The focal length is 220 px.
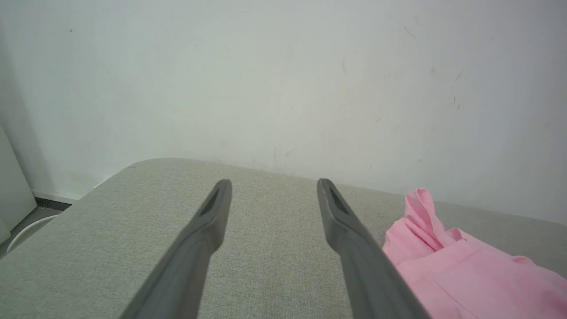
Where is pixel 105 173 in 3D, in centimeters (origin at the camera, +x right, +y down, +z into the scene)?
(-55.3, 5.7, 67.5)

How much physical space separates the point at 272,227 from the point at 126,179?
281 millimetres

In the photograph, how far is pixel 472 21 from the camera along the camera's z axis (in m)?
0.434

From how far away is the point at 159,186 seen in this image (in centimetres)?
36.2

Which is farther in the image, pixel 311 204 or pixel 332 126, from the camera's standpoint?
pixel 332 126

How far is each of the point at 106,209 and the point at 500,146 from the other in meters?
0.864

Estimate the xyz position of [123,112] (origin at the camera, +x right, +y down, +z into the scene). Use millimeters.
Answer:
(-422, -114, 578)

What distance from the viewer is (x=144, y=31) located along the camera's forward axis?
1.596 feet

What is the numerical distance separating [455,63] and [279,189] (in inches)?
18.97

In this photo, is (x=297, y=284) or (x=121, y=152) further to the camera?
(x=121, y=152)

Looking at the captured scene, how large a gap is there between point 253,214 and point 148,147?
0.466 metres

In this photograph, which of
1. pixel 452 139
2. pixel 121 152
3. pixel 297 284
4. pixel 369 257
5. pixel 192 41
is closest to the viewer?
pixel 369 257

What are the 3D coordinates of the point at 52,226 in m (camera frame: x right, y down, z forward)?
(-0.299, 0.093, 0.272)

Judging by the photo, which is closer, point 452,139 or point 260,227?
point 260,227

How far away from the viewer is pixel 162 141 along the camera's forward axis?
61.1cm

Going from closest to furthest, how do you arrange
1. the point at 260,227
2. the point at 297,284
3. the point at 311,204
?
the point at 297,284 < the point at 260,227 < the point at 311,204

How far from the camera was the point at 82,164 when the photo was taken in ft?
2.189

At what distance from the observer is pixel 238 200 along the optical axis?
34.5cm

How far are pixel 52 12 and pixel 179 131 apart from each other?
395 millimetres

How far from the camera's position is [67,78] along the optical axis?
1.785 feet

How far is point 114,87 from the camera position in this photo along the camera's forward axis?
54.9cm

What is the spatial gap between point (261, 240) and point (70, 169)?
2.538 feet

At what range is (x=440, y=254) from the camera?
0.771 ft
